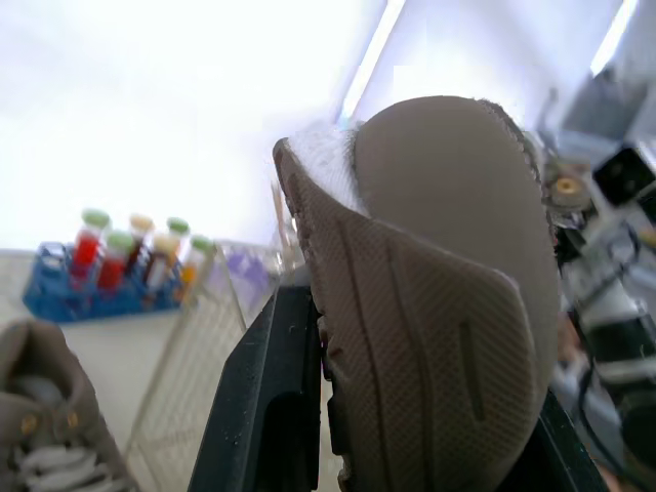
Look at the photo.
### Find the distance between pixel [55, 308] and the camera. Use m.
0.482 metres

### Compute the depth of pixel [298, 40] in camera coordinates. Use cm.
80.6 centimetres

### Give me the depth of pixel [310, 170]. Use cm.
6.5 centimetres

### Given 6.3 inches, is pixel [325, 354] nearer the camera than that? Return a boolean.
True

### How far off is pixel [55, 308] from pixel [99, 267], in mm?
69 millimetres

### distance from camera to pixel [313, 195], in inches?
2.5 inches

